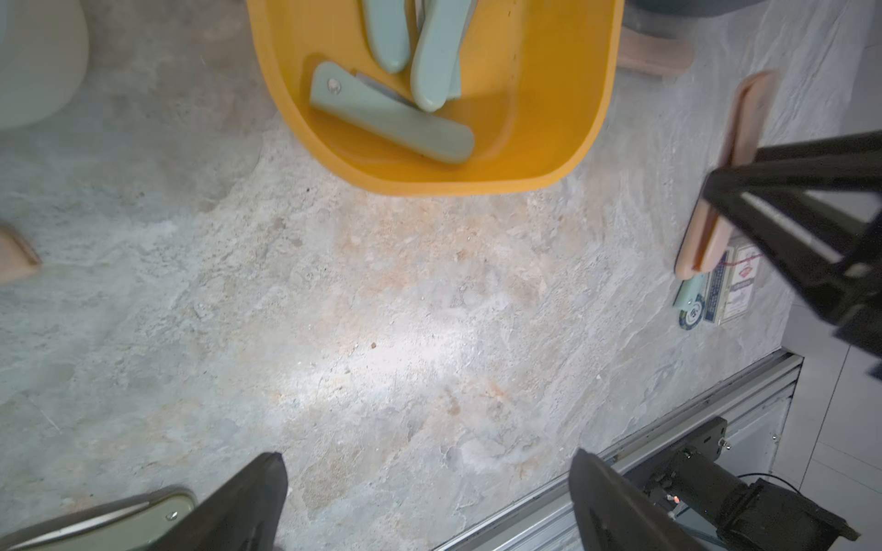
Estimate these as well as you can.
<question>Tell me the sideways distance I'd have to cover to line up with the yellow box at (549,181). Reply in plain English.</question>
<answer>The horizontal offset in the image from the tool tip to the yellow box at (549,181) is 0.06 m right.</answer>
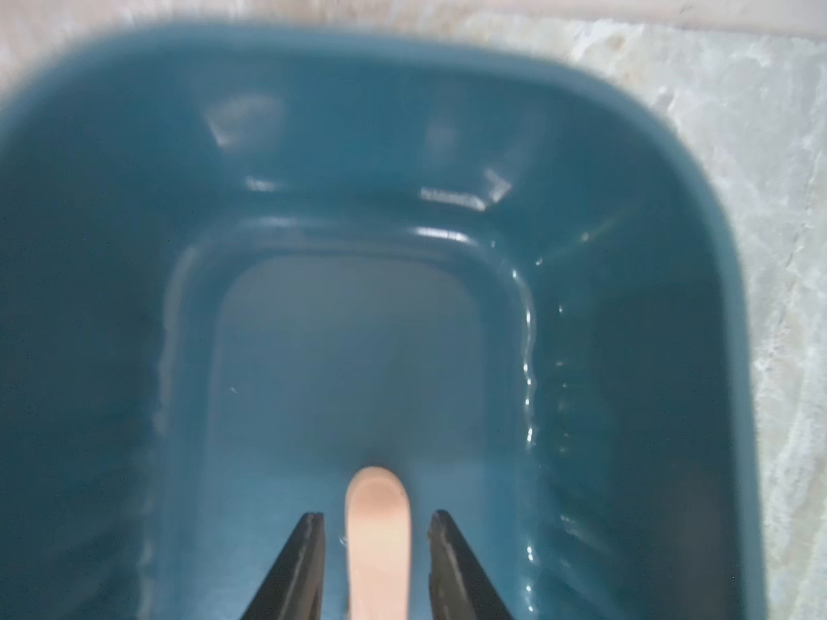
<question>Tell me the sideways distance I'd have to cover to line up with the dark teal storage box at (54,321). Reply in plain English.</question>
<answer>The horizontal offset in the image from the tool tip to the dark teal storage box at (54,321) is 0.08 m left.</answer>
